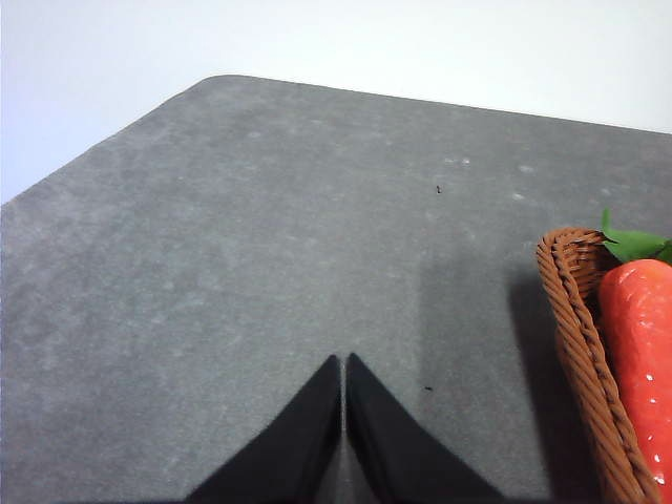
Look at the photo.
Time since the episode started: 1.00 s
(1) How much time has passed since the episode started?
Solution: 1.00 s
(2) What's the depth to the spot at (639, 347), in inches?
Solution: 9.4 inches
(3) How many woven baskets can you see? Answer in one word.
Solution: One
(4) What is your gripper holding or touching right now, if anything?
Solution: Nothing visible
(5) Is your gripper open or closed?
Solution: The gripper looks closed, with its dark fingers together.
